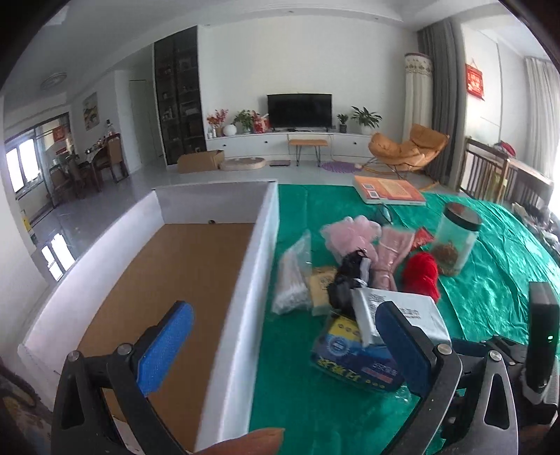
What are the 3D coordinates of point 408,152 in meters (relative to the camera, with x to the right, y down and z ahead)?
(1.185, -0.861, 1.667)

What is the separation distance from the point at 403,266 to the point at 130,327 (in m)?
0.463

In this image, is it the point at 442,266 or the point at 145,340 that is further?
the point at 442,266

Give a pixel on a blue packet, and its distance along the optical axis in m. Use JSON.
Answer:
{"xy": [350, 360], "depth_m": 0.189}

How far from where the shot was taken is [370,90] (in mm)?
2258

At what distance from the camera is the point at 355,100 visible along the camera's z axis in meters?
2.399

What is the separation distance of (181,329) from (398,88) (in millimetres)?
3447

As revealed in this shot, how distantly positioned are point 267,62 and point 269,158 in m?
1.471

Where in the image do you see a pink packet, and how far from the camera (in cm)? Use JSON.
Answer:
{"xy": [389, 255], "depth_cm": 32.1}

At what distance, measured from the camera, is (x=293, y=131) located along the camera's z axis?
275.8cm

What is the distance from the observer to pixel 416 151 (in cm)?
160.2

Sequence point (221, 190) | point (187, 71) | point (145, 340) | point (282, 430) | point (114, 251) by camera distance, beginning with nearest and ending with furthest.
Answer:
point (145, 340), point (282, 430), point (114, 251), point (221, 190), point (187, 71)

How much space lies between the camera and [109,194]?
8.673 ft

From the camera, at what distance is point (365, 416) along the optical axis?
0.167 meters

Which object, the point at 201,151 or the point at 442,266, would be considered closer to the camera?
the point at 442,266

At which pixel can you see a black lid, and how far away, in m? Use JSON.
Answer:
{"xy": [464, 217], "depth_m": 0.274}

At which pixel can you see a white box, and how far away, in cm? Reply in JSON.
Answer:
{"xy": [252, 280], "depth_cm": 21.6}

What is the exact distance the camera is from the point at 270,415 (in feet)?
0.587

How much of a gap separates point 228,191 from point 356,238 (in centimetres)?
28.8

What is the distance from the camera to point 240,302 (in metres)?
0.190

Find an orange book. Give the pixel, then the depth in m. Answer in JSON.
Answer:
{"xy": [389, 190], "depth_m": 0.591}

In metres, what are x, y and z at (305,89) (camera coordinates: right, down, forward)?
(0.297, -2.117, 2.426)
